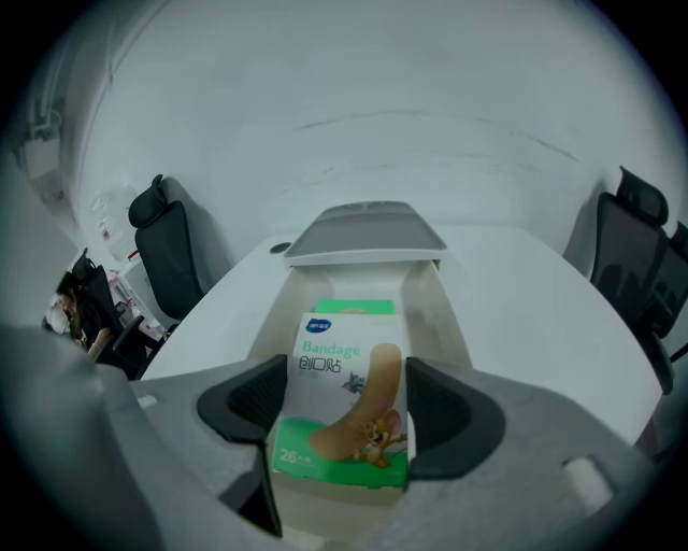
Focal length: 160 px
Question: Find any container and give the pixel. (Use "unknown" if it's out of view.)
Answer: (439, 307)

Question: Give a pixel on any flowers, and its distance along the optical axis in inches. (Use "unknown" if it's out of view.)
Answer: unknown

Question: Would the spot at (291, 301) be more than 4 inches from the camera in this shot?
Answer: Yes.

